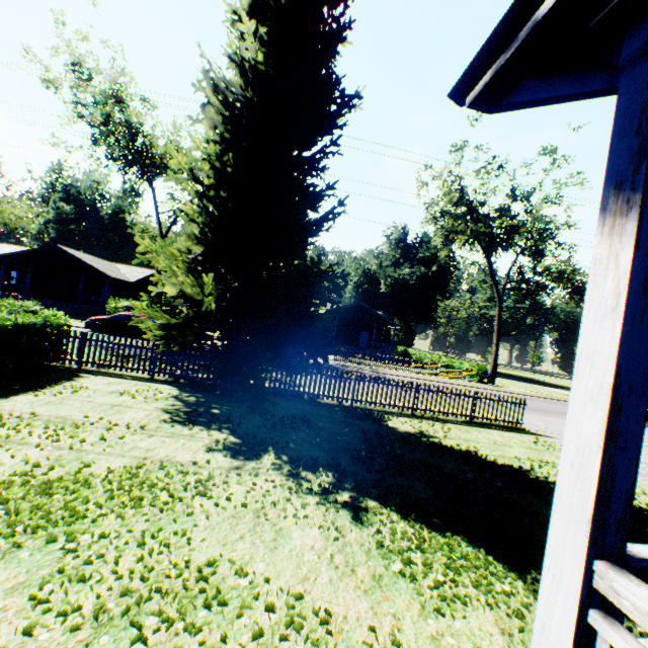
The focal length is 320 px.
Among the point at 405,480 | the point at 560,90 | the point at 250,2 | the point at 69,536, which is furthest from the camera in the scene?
the point at 250,2

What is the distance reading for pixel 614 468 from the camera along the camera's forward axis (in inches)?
54.2

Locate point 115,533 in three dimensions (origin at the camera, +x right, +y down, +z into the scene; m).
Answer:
(-2.51, 2.52, 3.90)

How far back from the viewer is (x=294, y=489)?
5.60m

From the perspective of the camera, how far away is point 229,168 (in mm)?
9102

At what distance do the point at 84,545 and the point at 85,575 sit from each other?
0.52m

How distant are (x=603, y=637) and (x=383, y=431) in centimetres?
888

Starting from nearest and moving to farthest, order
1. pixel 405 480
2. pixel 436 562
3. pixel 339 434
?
1. pixel 436 562
2. pixel 405 480
3. pixel 339 434

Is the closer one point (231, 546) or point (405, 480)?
point (231, 546)

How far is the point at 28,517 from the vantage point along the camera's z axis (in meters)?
3.88

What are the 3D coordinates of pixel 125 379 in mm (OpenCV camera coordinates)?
(-6812, 1889, 11094)

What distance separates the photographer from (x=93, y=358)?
38.4ft

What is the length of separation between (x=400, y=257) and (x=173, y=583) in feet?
184

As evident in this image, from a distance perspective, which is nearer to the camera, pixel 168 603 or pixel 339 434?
pixel 168 603

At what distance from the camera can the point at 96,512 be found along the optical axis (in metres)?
4.11

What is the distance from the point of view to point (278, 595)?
3396 millimetres

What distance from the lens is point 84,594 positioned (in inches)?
120

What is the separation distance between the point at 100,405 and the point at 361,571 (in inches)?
294

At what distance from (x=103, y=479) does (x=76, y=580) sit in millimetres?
1963

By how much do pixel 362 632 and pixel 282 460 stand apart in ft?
12.4

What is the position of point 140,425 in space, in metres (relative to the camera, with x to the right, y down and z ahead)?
(-4.05, 2.24, 7.13)

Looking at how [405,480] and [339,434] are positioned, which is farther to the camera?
[339,434]

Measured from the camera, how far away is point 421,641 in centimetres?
315
